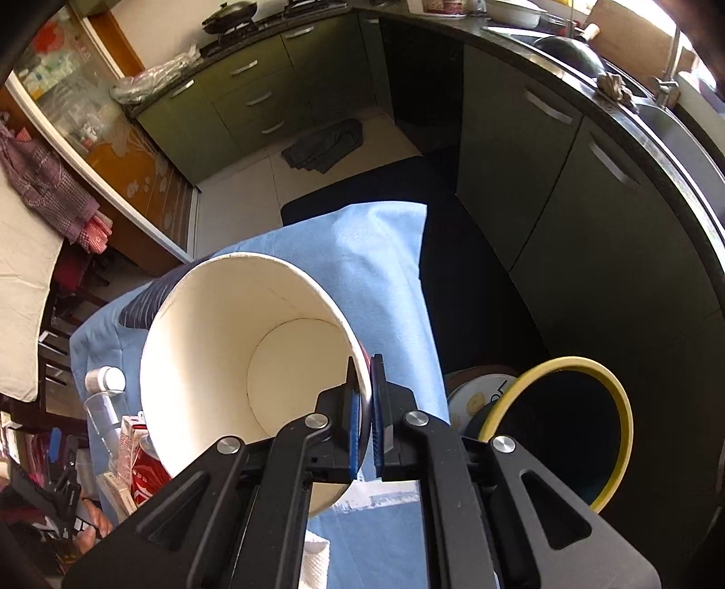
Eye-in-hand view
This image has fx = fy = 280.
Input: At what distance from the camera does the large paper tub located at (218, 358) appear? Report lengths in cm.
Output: 16.1
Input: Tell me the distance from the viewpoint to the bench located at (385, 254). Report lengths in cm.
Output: 28.3
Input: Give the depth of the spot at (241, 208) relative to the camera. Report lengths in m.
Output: 1.419
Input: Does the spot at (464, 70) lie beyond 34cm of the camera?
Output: yes
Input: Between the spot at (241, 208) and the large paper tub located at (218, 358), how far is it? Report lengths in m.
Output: 1.485
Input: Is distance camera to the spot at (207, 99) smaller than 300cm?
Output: yes
